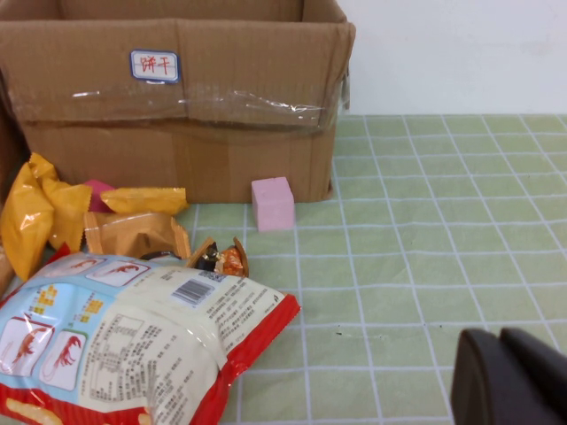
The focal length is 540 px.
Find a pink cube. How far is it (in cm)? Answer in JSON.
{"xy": [272, 197], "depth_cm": 51.2}
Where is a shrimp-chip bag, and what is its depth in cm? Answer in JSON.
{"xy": [112, 340], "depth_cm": 35.2}
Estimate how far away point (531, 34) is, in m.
0.62
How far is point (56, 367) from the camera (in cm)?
35.0
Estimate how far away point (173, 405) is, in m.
0.34
